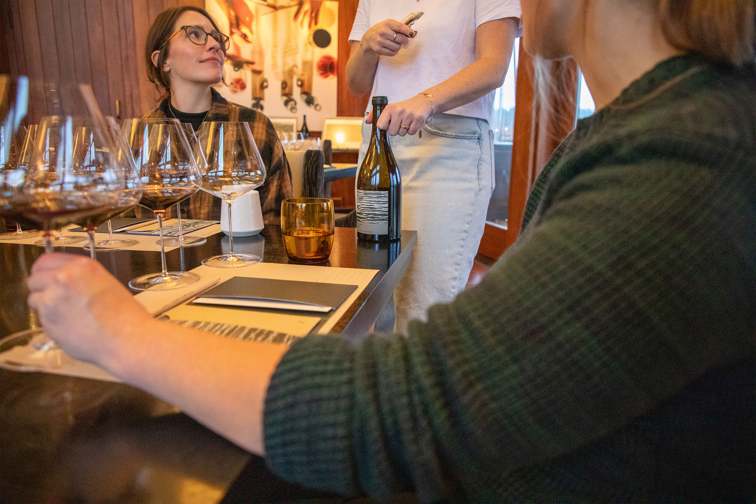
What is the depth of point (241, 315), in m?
0.678
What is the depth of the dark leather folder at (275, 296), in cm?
68.9
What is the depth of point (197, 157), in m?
0.994
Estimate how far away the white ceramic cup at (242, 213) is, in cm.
113.1
